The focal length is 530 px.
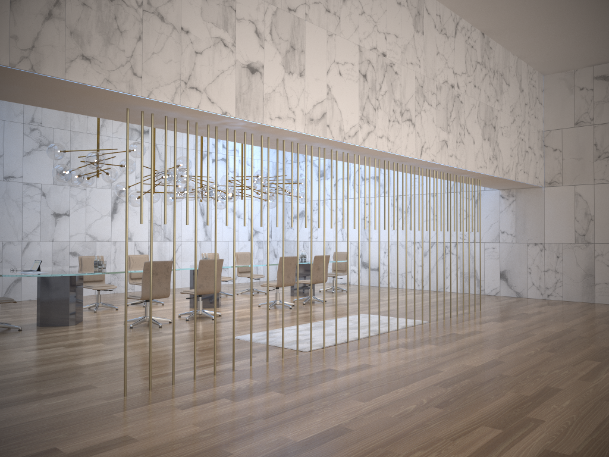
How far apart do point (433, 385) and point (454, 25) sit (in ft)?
20.1

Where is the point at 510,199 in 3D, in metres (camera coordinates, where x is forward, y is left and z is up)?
(12.25, -4.79, 0.68)

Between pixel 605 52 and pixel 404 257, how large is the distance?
6.53 meters

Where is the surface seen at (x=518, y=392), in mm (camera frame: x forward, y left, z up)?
(4625, -1880, -1437)

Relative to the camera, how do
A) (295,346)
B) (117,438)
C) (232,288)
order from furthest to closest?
(232,288), (295,346), (117,438)

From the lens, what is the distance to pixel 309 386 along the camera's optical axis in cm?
479

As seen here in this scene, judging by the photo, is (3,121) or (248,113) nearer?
(248,113)

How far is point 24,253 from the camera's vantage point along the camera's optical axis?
11.1 meters

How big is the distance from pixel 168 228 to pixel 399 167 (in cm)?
736

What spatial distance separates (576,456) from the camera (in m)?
3.27

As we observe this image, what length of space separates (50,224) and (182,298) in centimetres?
331

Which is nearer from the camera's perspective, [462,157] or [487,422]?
[487,422]

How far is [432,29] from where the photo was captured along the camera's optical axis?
7.99 m

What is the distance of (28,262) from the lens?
11.2 meters

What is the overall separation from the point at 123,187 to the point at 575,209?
9266 millimetres

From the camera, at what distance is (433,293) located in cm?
1302

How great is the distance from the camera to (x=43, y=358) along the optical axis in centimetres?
586

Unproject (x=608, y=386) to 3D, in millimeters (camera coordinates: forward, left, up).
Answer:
(4820, -2775, -1443)

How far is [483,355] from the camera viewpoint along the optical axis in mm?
6080

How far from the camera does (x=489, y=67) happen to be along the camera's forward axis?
9576 mm

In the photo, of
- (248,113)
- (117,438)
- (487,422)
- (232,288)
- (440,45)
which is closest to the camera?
(117,438)

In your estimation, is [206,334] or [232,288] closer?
[206,334]

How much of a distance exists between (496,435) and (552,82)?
33.5ft
